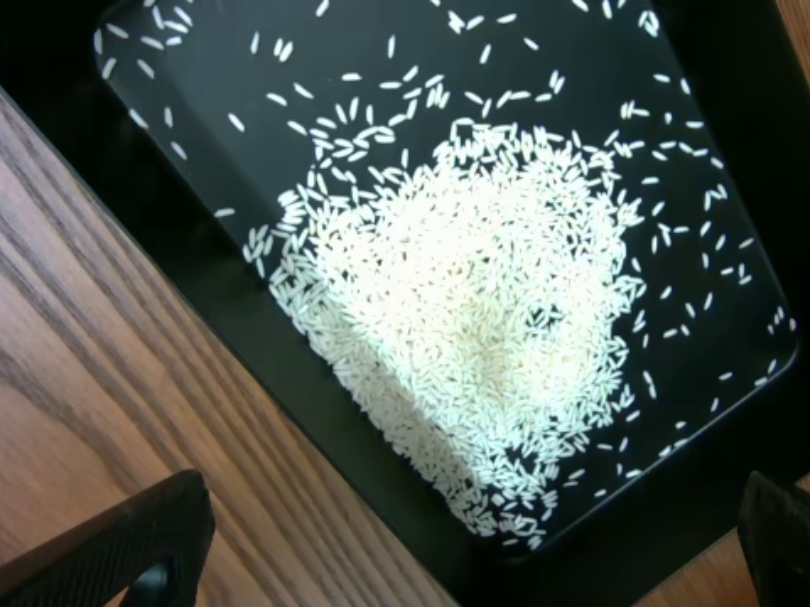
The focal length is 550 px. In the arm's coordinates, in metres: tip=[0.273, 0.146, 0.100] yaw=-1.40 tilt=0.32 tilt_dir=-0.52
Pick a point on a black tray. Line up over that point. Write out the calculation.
Black tray: at (638, 538)
Going straight down, the gripper lands at: (415, 336)
Offset right in the image ≈ 0.085 m
Offset up in the image ≈ -0.083 m
Image right, in the arm's axes = (cos(yaw), sin(yaw)) = (cos(-1.40), sin(-1.40)) = (0.170, -0.985)
Image up, in the arm's axes = (-sin(yaw), cos(yaw)) = (0.985, 0.170)
Move = offset right * image right + offset up * image up = 0.085 * (0.170, -0.985) + (-0.083) * (0.985, 0.170) = (-0.067, -0.098) m
Target = tip + move = (0.273, 0.146) + (-0.067, -0.098) = (0.206, 0.048) m
Distance to move = sqrt((-0.067)^2 + (-0.098)^2) = 0.119 m
Lined up to begin with (within 0.02 m)? 0.119 >= 0.02, so no
